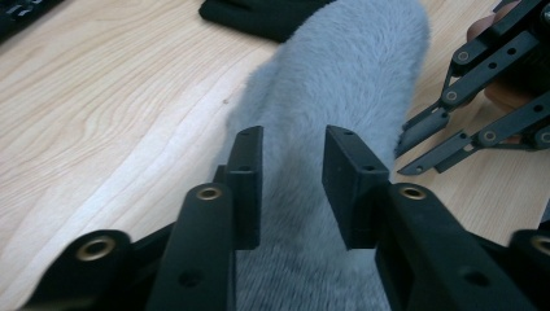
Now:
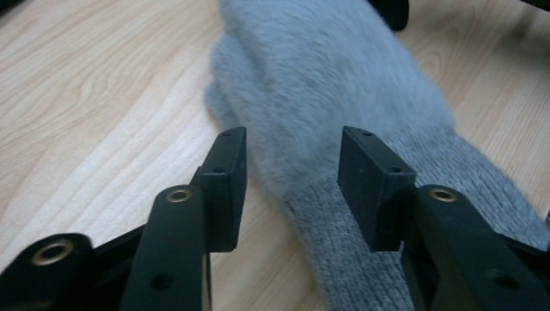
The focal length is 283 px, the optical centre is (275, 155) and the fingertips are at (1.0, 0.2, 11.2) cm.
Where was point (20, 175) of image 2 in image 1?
[18, 215]
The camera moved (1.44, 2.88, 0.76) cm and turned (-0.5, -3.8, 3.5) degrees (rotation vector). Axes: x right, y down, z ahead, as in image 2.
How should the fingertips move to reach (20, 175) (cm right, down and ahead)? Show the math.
Match in image 1: (18, 215)
Lens distortion: small
Without the rotation = (18, 215) rotated by (0.5, 3.8, -3.5) degrees = (55, 223)
Disparity in y = 223 − 175 = 48 px
Pixels from centre = 223 − 155 = 68 px
Depth = (focal length × move down − pixels from centre × move ahead) / disparity = (283 × 2.88 − 68 × 0.76) / 48 = (815.04 − 51.68) / 48 = 763.36 / 48 = 15.9 cm
Right of the camera ≈ -14.5 cm
Down from the camera ≈ 1.1 cm
From the fingertips = (right, down, depth) − fingertips = (-14.5, 1.1, 15.9) − (1.0, 0.2, 11.2) = (-15.5, 0.9, 4.7) cm
Would the fingertips close on that exact spot? no
